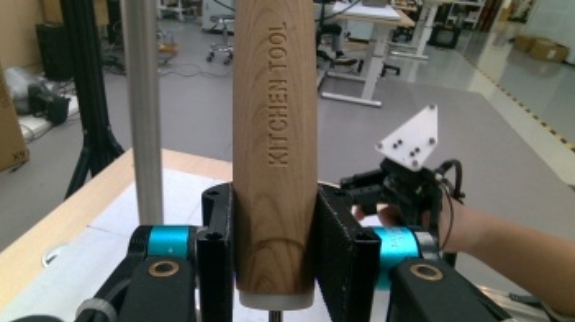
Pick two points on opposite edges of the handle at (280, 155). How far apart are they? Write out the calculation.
True span ≈ 2.2 cm
Edges: (233, 155), (315, 155)
Apparent span = 315 − 233 = 82 px
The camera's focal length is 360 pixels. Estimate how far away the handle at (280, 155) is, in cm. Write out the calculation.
Depth = focal length × true span ÷ apparent span = 360 × 2.2 ÷ 82 = 9.7 cm
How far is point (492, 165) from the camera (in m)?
2.30
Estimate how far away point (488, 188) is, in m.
2.05
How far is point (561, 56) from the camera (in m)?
4.55
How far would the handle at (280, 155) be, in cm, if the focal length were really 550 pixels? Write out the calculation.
Depth = focal length × true span ÷ apparent span = 550 × 2.2 ÷ 82 = 14.8 cm
